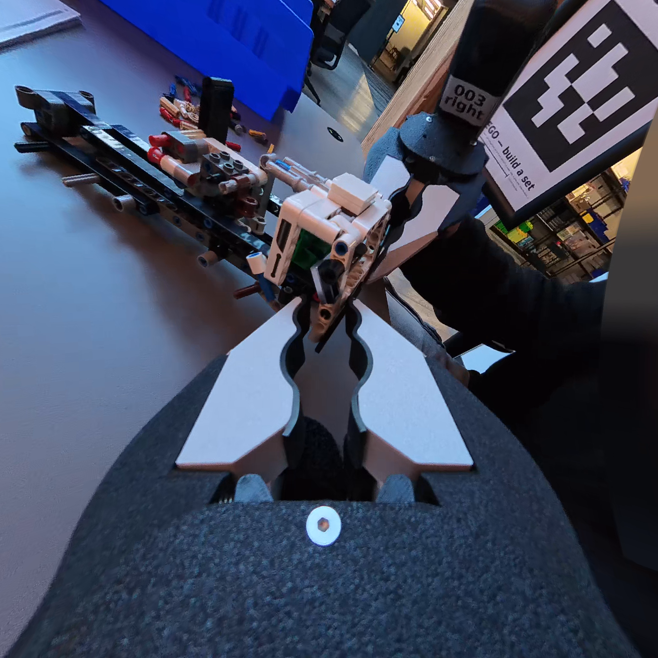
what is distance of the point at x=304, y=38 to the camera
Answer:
290 millimetres
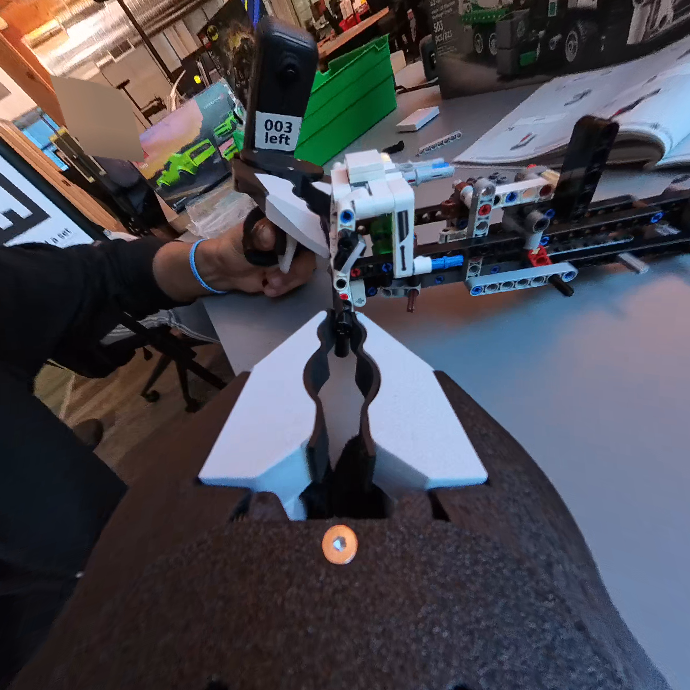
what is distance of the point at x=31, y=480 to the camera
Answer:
252 millimetres
